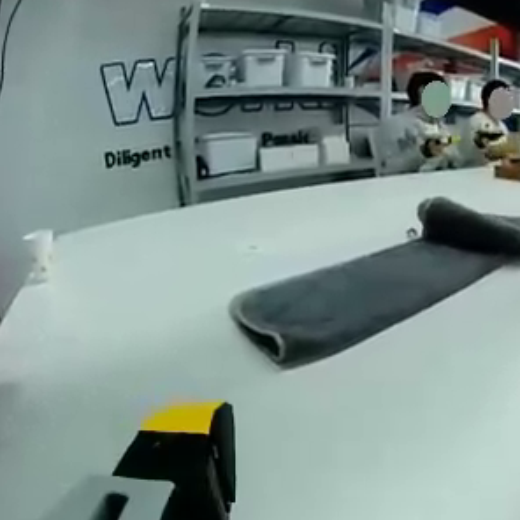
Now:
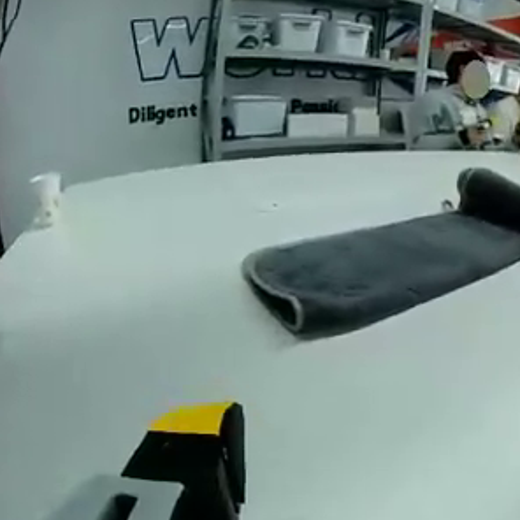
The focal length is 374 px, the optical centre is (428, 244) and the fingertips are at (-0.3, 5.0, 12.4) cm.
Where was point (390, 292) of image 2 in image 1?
[360, 321]
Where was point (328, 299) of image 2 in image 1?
[305, 332]
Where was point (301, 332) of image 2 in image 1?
[284, 363]
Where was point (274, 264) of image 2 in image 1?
[257, 304]
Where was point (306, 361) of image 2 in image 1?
[291, 385]
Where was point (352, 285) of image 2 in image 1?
[325, 318]
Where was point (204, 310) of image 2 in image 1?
[198, 348]
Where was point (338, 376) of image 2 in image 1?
[318, 396]
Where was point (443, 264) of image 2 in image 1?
[406, 291]
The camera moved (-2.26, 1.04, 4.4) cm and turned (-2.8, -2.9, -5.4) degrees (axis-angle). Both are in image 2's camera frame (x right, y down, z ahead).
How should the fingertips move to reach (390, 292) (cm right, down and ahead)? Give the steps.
Match in image 1: (360, 321)
Lens distortion: too large to triangulate
Depth by eye ≈ 31.8 cm
Right of the camera = (x − centre x) × depth / focal length = (390 − 428) × 31.8 / 374 = -3.2 cm
Down from the camera = (y − centre y) × depth / focal length = (292 − 244) × 31.8 / 374 = 4.1 cm
Offset = (right, down, depth) − fingertips = (-3.2, 4.1, 31.8) − (-0.3, 5.0, 12.4) = (-2.9, -0.9, 19.4) cm
Between the fingers? no
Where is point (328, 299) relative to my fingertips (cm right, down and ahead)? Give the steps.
Match in image 1: (305, 332)
Lens distortion: small
Corrected for the turn = (305, 332) rotated by (2.8, 2.9, 5.4) degrees = (320, 301)
Shift in x = 320 − 328 = -8 px, too small to triangulate
Depth by eye ≈ 28.3 cm
Right of the camera ≈ -7.8 cm
Down from the camera ≈ 4.3 cm
Offset = (right, down, depth) − fingertips = (-7.8, 4.3, 28.3) − (-0.3, 5.0, 12.4) = (-7.5, -0.7, 15.9) cm
Between the fingers? no
